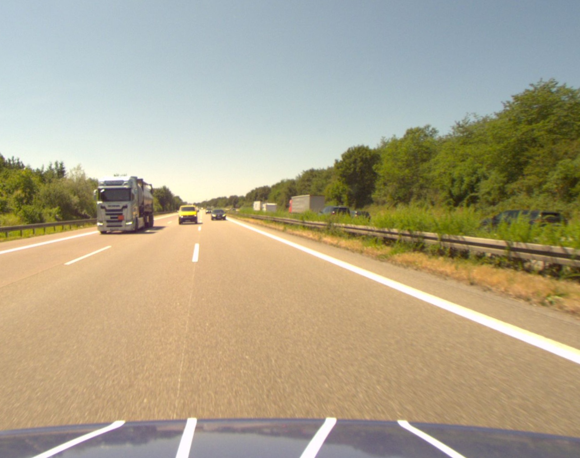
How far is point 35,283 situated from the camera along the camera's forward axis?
27.8ft

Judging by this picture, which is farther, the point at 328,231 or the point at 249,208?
the point at 249,208

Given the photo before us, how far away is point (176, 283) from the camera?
8.75m

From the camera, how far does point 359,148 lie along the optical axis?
257 ft

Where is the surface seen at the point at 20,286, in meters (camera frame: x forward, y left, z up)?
(8.16, 6.09, -1.33)

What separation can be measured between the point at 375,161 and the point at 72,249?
223 ft

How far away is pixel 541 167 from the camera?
42889mm

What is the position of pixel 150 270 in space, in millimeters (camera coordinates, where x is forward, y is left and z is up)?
(10557, 3821, -1138)

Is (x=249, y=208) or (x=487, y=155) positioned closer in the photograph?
(x=487, y=155)

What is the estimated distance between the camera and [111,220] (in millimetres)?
25073

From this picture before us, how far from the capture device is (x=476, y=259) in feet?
35.0

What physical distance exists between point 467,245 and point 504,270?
1.12 m

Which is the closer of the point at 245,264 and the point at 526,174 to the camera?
the point at 245,264

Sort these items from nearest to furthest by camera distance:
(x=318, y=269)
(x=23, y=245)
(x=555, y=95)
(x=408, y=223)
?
(x=318, y=269), (x=408, y=223), (x=23, y=245), (x=555, y=95)

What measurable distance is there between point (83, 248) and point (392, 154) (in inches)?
2226

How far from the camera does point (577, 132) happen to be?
4473 cm

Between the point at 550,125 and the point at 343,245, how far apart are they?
118 feet

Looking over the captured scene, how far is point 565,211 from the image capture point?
3803 cm

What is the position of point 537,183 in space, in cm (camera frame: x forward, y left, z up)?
(4284, -2094, 420)

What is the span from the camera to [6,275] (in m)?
9.49

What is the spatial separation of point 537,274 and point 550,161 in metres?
38.0

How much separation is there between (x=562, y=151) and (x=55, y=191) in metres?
48.2

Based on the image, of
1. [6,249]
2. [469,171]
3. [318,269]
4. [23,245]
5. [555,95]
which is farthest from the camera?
[469,171]
